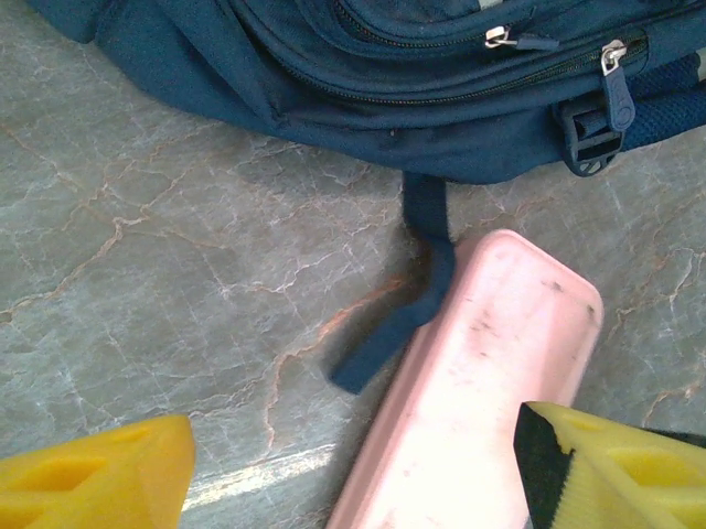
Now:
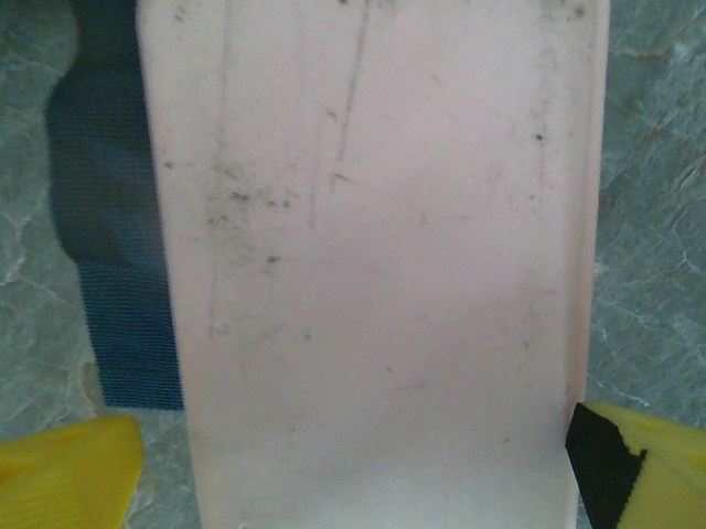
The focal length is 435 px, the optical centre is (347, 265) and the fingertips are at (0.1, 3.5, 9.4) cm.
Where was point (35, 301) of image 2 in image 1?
[283, 309]
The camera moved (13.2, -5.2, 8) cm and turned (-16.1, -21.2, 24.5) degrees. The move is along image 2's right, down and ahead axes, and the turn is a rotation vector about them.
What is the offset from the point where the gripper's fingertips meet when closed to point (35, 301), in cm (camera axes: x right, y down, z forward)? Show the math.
Match in image 1: (283, 309)
Lens distortion: small
Corrected for the turn = (283, 309) rotated by (16.1, 21.2, -24.5) degrees = (440, 176)
Parallax in x = 440 − 35 = 405 px
Pixels from centre = 440 − 347 = 93 px
Depth = (focal length × move right − pixels from centre × move ahead) ÷ parallax = (435 × 13.2 − 93 × 8) ÷ 405 = (5742 − 744) ÷ 405 = 4998 ÷ 405 = 12.3 cm
Right of the camera = (x − centre x) × depth ÷ focal length = (35 − 347) × 12.3 ÷ 435 = -8.8 cm
Down from the camera = (y − centre y) × depth ÷ focal length = (301 − 265) × 12.3 ÷ 435 = 1.0 cm
Offset = (right, down, depth) − fingertips = (-8.8, 1.0, 12.3) − (0.1, 3.5, 9.4) = (-8.9, -2.5, 2.9) cm
If I closed now, would that point be between the fingertips? no
